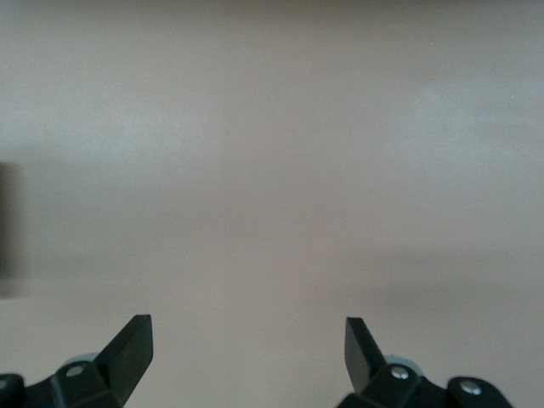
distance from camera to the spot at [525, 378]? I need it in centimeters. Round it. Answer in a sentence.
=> From the lens, the spot at [525, 378] is about 61 centimeters away.
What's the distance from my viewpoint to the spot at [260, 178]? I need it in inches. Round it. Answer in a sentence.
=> The estimated depth of the spot at [260, 178] from the camera is 23 inches.
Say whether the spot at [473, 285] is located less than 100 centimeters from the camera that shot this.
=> Yes.
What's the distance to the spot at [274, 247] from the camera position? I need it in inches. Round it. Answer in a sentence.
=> Relative to the camera, the spot at [274, 247] sits at a depth of 23 inches.
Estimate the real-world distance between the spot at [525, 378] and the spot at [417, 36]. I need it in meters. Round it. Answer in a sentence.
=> Measured point to point, the spot at [525, 378] and the spot at [417, 36] are 0.65 meters apart.
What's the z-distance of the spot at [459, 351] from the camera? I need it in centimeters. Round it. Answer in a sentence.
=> Along the camera's viewing axis, the spot at [459, 351] is 61 centimeters out.
